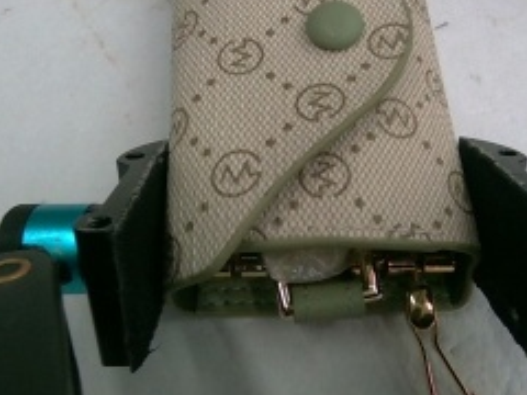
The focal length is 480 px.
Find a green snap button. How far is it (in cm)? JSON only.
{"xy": [334, 23], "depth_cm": 8.8}
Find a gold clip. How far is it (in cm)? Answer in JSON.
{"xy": [420, 306], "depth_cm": 8.3}
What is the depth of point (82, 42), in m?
0.125
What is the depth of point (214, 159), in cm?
8.3
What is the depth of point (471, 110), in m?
0.119
